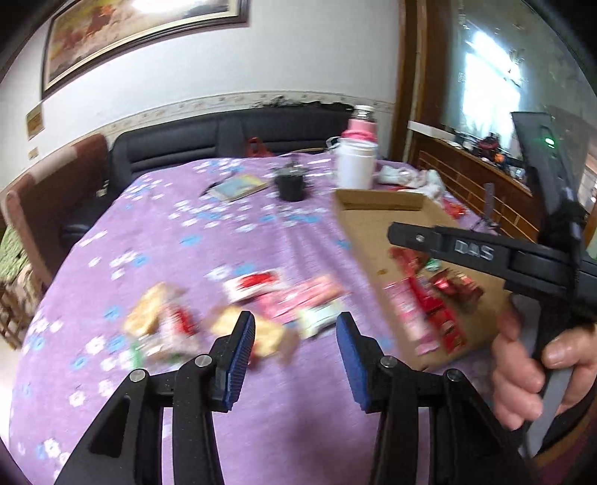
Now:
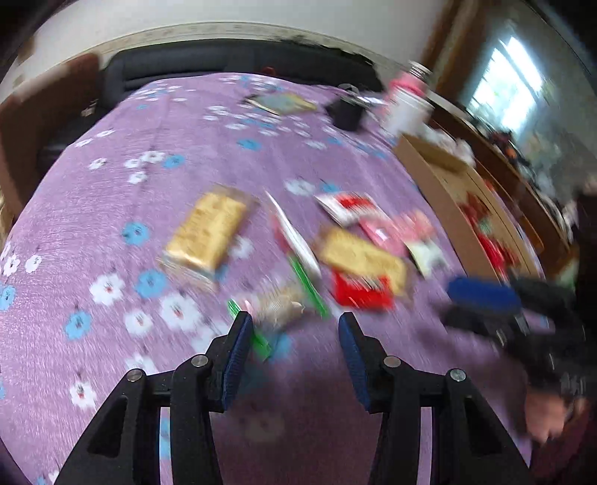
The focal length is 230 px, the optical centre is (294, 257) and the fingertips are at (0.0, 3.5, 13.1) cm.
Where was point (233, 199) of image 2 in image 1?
[164, 290]
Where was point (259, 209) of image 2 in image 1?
[180, 296]
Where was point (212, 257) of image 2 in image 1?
[145, 329]
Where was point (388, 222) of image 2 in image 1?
[282, 293]
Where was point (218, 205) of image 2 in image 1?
[154, 295]
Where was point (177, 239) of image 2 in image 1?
[130, 318]
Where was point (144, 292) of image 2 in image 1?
[114, 347]
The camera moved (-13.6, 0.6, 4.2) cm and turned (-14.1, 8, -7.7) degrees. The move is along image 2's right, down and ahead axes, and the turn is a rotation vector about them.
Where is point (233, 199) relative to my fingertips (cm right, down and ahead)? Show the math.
In image 1: (164, 290)
Lens distortion: too large to triangulate
Depth by eye ≈ 17.1 cm
Right of the camera ≈ -4.8 cm
Down from the camera ≈ -4.6 cm
From the fingertips = (right, down, depth) - fingertips = (-4.8, -4.6, 17.1) - (0.0, 3.5, 13.1) = (-4.8, -8.1, 4.0) cm
Between the fingers? no
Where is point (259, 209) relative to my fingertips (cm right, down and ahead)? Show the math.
In image 1: (180, 296)
Lens distortion: too large to triangulate
Depth by eye ≈ 18.5 cm
Right of the camera ≈ -2.9 cm
Down from the camera ≈ -4.0 cm
From the fingertips = (right, down, depth) - fingertips = (-2.9, -4.0, 18.5) - (0.0, 3.5, 13.1) = (-2.9, -7.5, 5.4) cm
Between the fingers? no
